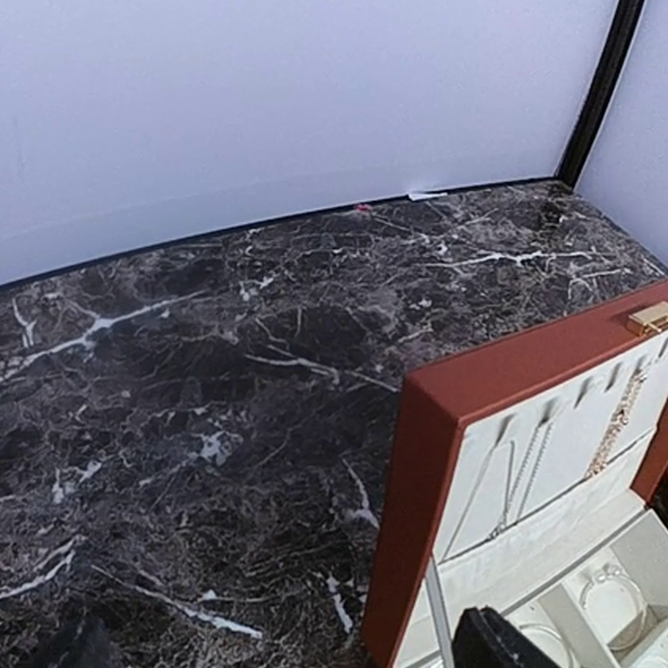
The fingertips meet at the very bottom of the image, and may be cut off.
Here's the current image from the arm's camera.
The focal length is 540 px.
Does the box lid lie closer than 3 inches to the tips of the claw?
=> No
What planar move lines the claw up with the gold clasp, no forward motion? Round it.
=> Right by 6 inches, up by 1 inch
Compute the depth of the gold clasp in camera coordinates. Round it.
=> Around 7 inches
